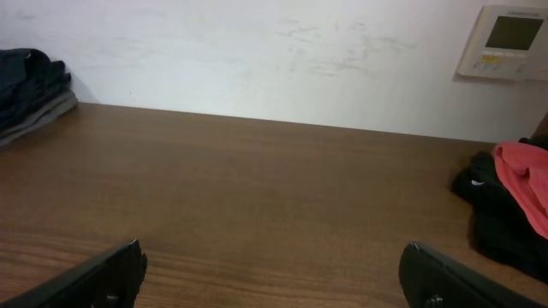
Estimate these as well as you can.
sideways offset the cloth at <505, 239> vs gripper
About 0.283 m right.
If the gripper moves 0.3 m in the direction it points, is it still short of the cloth at <505, 239>, or not? True or false?
False.
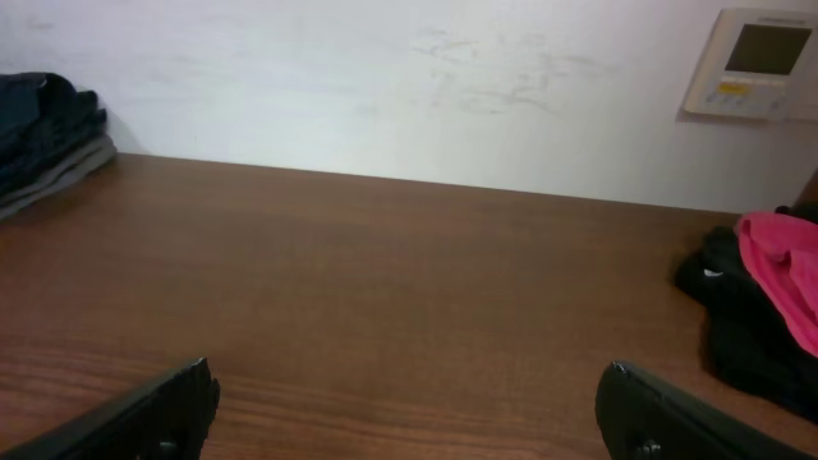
sideways offset the cloth at <759, 362> vs gripper
About 0.284 m right.
If the gripper moves 0.41 m in the direction it points, is it still short of the cloth at <759, 362>, or not? True or false?
False.
